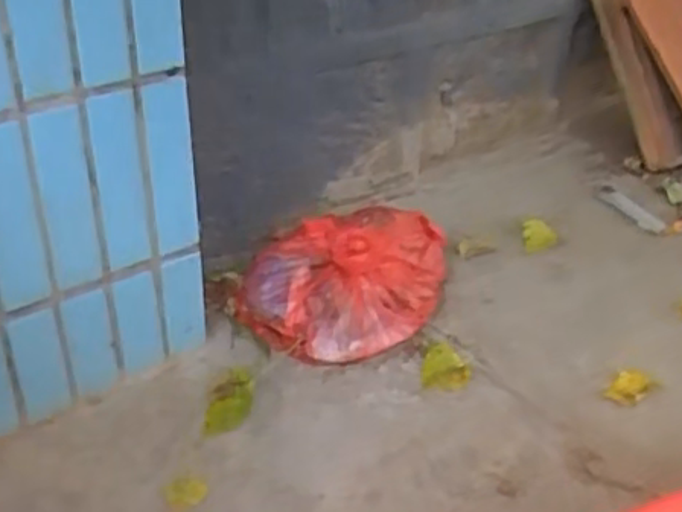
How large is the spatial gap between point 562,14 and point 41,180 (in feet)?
2.732

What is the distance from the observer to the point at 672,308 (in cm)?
106.0

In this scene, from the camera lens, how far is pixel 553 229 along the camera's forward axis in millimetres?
1207

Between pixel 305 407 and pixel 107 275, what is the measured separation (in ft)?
0.830

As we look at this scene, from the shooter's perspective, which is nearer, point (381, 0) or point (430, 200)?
point (381, 0)

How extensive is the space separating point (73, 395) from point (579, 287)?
632 mm

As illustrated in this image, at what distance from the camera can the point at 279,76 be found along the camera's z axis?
1027 millimetres

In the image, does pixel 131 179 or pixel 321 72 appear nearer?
pixel 131 179

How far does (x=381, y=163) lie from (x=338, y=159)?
6.5cm

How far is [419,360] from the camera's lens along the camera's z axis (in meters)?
1.005

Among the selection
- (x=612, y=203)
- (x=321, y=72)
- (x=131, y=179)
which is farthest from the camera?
(x=612, y=203)

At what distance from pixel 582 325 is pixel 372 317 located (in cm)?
26.0

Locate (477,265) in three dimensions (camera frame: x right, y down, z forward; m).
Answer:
(0.181, 0.013, 1.137)

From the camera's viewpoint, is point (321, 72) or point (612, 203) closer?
point (321, 72)

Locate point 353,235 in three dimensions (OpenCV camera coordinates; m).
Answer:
(0.015, -0.024, 0.997)

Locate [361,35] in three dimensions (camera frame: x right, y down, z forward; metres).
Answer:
(0.026, -0.280, 1.094)

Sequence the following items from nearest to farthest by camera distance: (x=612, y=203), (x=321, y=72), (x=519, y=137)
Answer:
(x=321, y=72), (x=612, y=203), (x=519, y=137)

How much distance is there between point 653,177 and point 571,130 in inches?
7.33

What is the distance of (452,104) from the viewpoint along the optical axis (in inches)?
49.78

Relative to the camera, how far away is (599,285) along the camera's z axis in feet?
3.634

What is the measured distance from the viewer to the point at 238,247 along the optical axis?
1131 millimetres

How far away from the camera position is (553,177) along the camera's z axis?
52.14 inches

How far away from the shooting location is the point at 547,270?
113.1 centimetres
